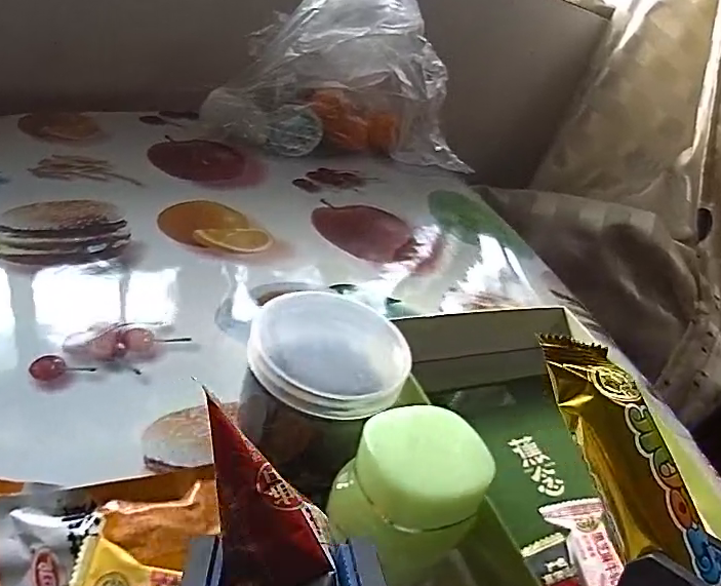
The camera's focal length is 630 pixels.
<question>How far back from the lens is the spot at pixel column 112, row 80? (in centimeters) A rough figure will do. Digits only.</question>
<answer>57</answer>
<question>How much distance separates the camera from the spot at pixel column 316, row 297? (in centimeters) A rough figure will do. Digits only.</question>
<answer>29</answer>
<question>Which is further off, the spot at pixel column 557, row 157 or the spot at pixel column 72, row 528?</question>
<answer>spot at pixel column 557, row 157</answer>
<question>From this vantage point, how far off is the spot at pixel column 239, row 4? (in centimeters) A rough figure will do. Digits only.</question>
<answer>59</answer>
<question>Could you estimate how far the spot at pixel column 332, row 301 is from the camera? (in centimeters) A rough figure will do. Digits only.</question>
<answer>29</answer>
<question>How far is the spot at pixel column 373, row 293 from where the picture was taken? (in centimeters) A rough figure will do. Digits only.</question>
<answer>41</answer>
